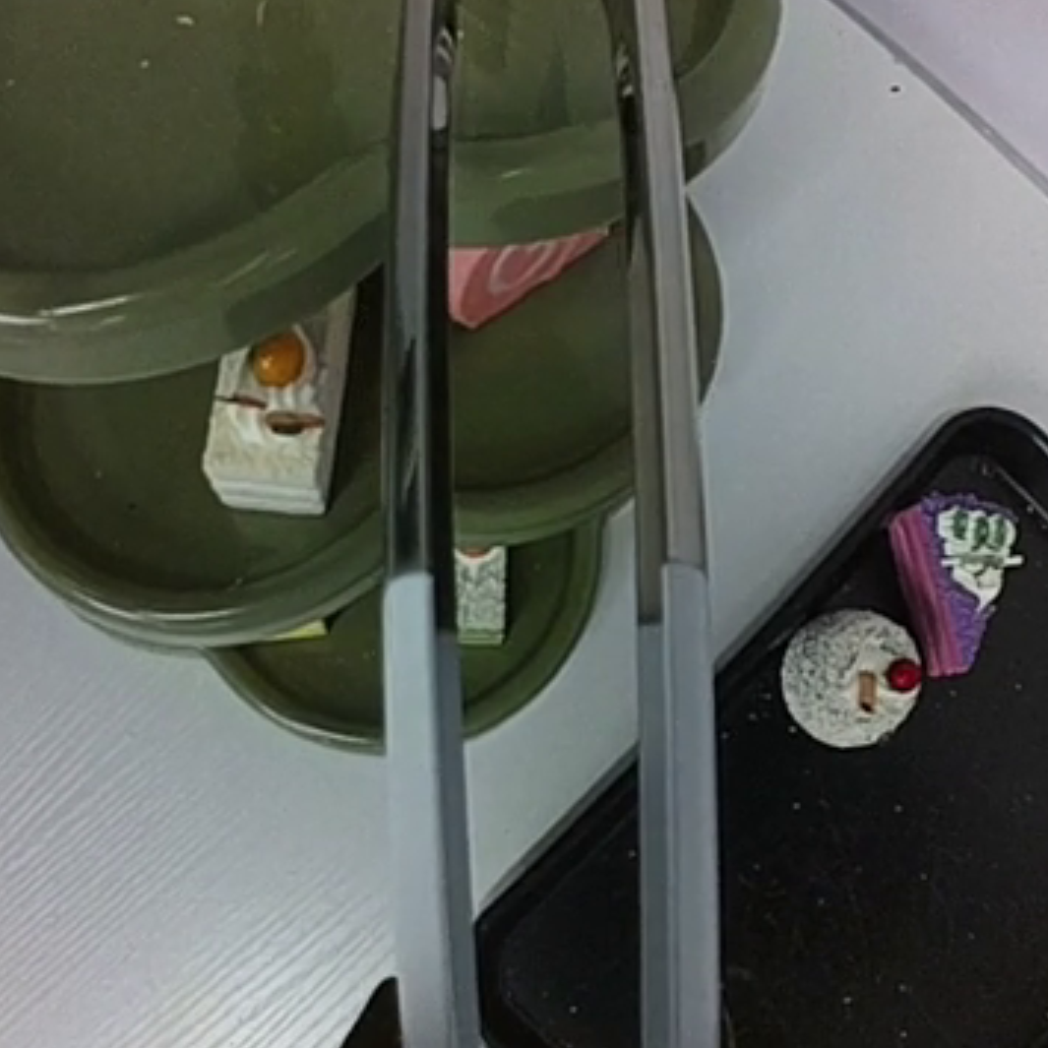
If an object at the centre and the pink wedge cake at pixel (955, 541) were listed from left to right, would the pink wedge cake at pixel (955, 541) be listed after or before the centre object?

After.

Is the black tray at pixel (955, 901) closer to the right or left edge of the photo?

Right.

